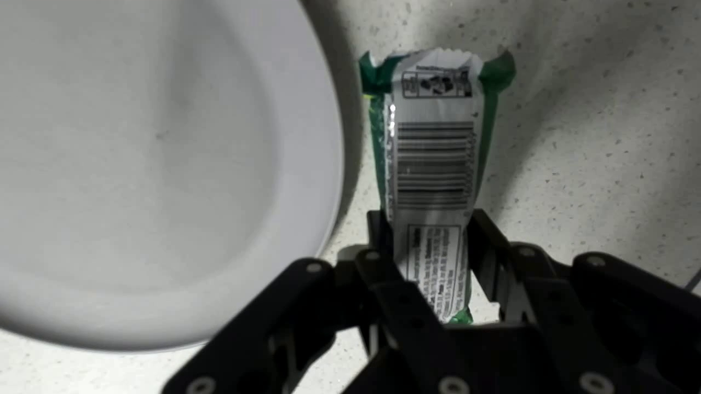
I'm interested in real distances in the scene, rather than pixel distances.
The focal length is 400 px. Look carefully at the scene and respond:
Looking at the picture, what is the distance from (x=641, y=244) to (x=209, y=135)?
24.3cm

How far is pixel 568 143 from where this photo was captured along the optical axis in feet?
0.65

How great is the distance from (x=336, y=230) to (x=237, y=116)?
0.08 meters

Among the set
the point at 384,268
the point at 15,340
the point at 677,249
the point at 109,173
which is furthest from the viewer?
the point at 15,340

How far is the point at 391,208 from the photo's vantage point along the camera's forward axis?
0.475 ft

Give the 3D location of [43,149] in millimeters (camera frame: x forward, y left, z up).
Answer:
(197, 153, 21)

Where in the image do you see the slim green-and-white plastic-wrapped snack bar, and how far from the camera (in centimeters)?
(432, 189), 14.1 centimeters

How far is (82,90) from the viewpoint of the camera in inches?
7.23

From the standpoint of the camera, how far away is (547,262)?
4.70 inches

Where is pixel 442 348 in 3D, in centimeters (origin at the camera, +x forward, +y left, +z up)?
(7.9, -1.7, -3.1)

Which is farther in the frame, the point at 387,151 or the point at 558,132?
the point at 558,132

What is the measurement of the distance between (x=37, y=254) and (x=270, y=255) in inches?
5.25

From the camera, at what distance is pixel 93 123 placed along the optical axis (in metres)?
0.19

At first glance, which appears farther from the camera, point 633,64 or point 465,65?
point 633,64

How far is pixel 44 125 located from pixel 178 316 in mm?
126

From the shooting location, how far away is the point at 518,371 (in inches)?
3.21

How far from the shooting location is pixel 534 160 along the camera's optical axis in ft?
0.67

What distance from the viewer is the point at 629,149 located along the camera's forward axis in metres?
0.20
